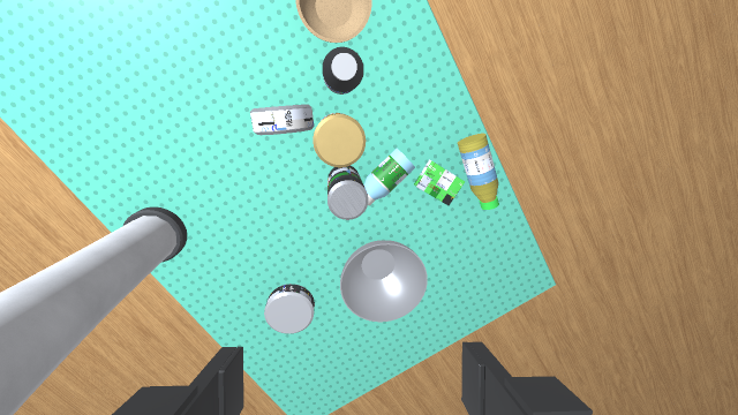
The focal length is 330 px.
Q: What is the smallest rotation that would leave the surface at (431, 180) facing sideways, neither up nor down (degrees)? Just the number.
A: 90
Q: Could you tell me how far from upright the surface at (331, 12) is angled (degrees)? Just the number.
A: 90
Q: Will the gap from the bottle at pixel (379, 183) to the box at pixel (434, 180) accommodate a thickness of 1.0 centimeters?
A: Yes
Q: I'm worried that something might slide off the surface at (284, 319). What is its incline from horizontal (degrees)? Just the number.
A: 0
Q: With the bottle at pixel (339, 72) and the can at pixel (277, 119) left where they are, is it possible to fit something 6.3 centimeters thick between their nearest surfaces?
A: No
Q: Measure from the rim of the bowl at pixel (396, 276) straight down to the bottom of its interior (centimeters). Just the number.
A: 6.9
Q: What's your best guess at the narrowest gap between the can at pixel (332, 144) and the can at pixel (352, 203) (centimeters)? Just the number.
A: 1.5
